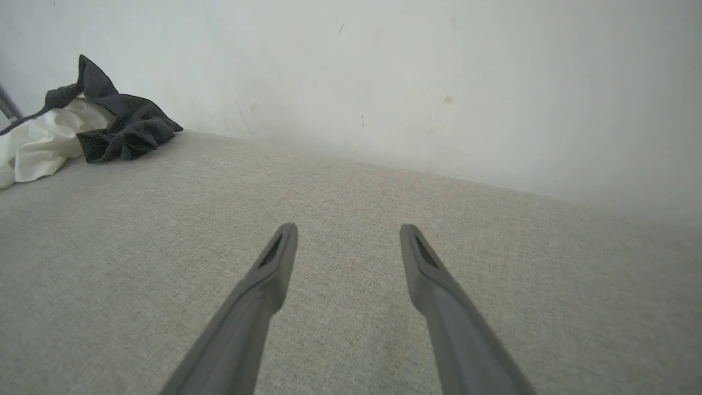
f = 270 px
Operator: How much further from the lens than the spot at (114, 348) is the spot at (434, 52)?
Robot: roughly 18.0 centimeters
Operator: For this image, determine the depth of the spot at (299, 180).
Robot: roughly 27.8 centimeters
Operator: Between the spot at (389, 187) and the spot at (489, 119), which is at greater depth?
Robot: the spot at (489, 119)
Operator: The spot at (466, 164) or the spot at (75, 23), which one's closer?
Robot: the spot at (466, 164)
